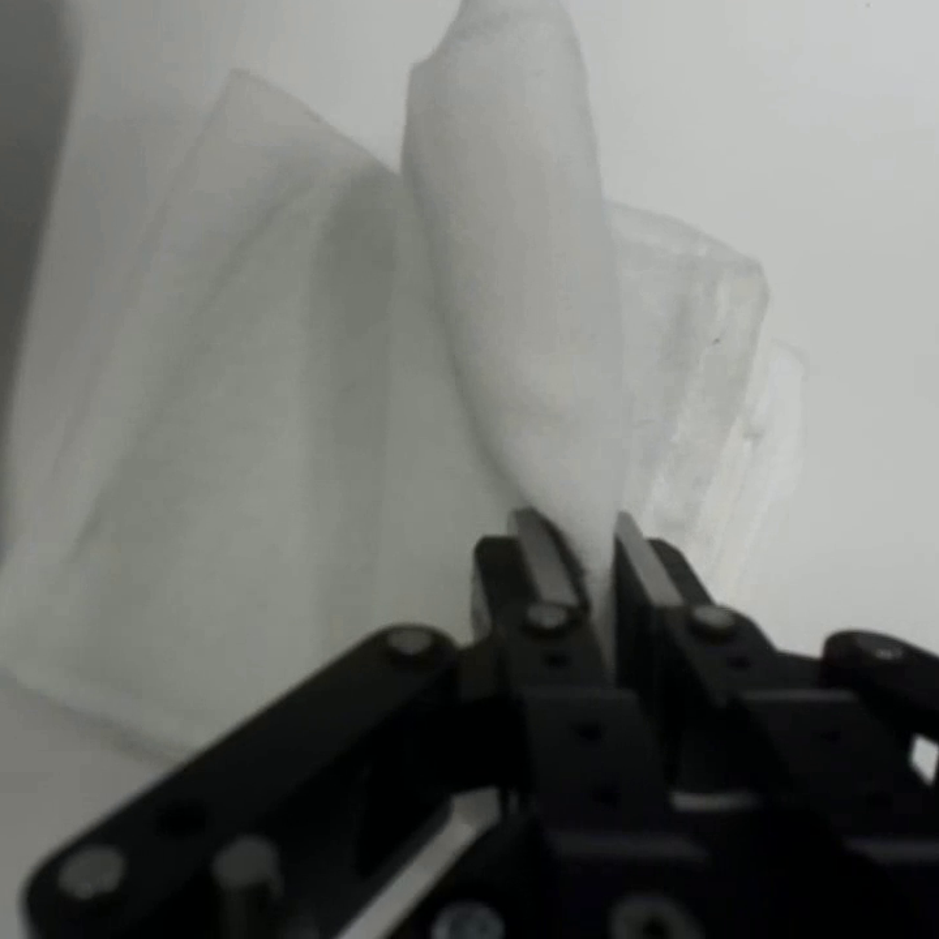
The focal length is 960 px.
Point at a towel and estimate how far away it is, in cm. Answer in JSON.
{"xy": [348, 395], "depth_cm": 23.4}
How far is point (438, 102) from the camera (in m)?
0.16
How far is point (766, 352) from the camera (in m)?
0.28
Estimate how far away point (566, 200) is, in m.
0.16
